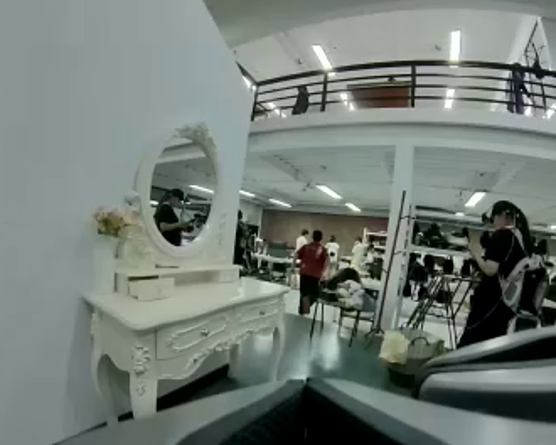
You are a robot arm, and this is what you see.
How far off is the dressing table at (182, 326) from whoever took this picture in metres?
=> approximately 0.81 m
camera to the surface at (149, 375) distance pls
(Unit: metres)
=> approximately 0.69 m
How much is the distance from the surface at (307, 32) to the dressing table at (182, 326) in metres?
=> approximately 5.38 m
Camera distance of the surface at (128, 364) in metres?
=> approximately 0.68 m
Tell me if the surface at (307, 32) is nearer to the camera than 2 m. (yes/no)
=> no
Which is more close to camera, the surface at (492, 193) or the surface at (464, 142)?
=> the surface at (464, 142)
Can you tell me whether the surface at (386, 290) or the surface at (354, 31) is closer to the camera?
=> the surface at (386, 290)
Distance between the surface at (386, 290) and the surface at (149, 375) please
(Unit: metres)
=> approximately 2.55 m
